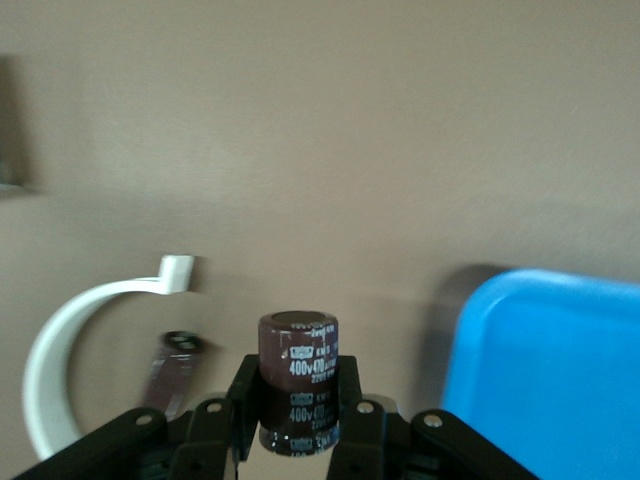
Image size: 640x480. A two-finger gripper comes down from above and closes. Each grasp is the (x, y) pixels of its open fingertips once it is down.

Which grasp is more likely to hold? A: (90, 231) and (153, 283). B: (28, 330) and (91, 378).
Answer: B

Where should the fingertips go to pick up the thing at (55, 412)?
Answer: [[63, 299], [99, 329]]

